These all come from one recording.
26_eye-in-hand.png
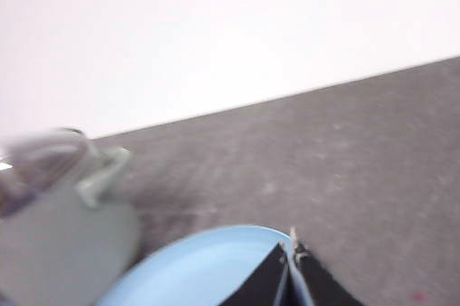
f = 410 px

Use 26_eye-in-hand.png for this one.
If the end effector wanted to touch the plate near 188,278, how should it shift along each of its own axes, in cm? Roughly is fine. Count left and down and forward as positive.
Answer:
10, 16, 21
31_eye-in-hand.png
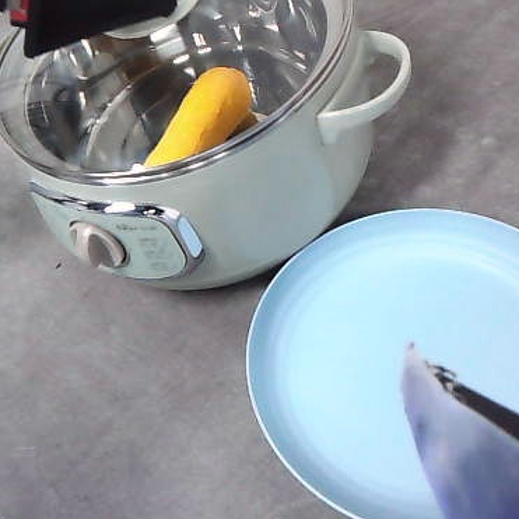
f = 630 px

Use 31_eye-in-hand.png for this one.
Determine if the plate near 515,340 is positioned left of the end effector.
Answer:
No.
